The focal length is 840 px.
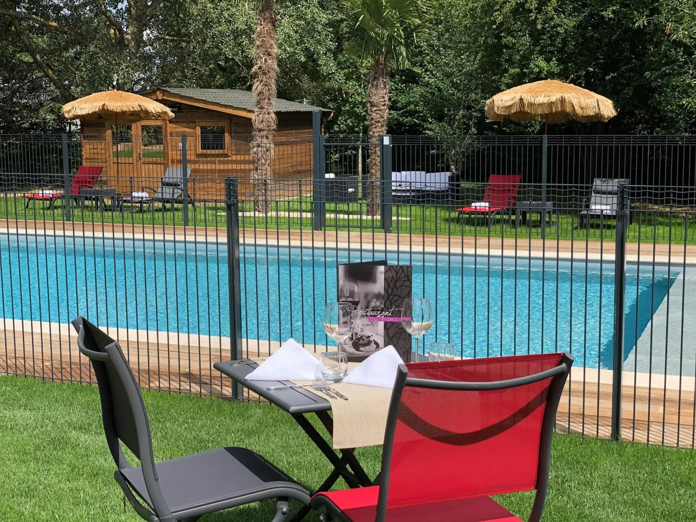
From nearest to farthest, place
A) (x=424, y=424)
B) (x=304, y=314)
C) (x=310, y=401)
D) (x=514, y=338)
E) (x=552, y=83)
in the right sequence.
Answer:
(x=424, y=424), (x=310, y=401), (x=514, y=338), (x=304, y=314), (x=552, y=83)

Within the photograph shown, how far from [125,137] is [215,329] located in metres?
11.5

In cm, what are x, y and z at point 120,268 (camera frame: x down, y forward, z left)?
(12, 1323, 358)

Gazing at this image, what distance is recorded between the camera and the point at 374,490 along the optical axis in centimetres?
295

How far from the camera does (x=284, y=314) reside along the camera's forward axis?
10.7 m

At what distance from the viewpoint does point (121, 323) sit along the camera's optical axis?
1068cm

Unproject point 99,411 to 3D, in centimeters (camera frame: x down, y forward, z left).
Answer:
(97, 539, 159)

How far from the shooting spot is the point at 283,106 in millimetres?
22953

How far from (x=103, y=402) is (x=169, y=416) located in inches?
92.8

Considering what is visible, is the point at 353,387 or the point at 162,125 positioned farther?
the point at 162,125

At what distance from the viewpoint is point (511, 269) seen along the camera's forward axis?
1171cm

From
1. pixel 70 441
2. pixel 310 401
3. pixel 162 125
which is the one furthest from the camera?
pixel 162 125

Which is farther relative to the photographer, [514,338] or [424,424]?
[514,338]

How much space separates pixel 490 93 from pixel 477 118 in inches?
121

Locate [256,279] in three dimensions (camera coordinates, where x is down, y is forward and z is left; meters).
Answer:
(0.13, 5.68, 0.62)

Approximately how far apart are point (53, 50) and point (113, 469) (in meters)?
25.4

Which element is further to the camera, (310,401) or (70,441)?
(70,441)

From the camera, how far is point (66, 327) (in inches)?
306

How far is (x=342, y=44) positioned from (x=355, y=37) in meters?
11.8

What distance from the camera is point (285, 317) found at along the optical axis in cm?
1060

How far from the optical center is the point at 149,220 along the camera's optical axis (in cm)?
1631

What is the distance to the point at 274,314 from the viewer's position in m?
10.6

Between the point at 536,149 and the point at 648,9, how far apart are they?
6869 mm
